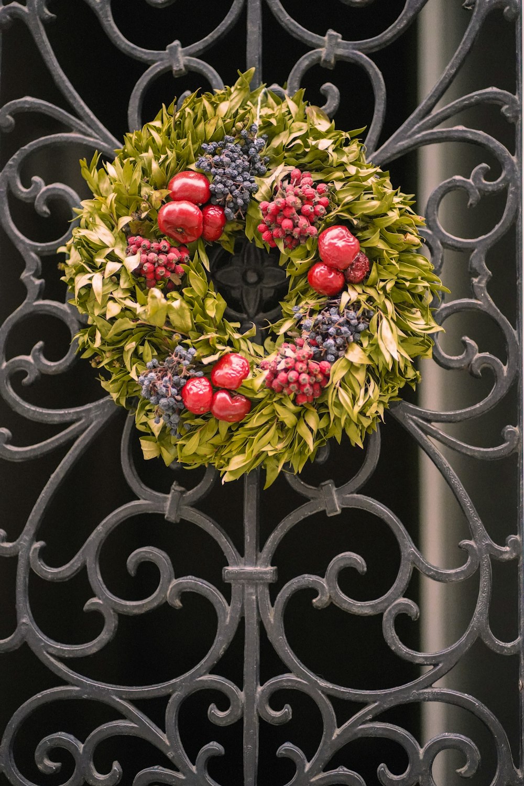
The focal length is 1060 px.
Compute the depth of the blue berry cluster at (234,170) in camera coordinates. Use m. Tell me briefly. The depth of the blue berry cluster at (234,170) is 0.962 metres.
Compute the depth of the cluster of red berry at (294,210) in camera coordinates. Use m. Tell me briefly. The depth of the cluster of red berry at (294,210) is 0.943 metres.
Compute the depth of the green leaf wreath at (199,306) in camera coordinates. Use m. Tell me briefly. The depth of the green leaf wreath at (199,306) is 0.957 metres.
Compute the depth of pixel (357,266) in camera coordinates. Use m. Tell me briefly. The depth of pixel (357,266) is 0.951 metres.
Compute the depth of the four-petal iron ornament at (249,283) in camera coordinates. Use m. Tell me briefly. The depth of the four-petal iron ornament at (249,283) is 1.040 metres.
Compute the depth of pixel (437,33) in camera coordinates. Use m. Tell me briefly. The depth of pixel (437,33) is 1.316 metres.
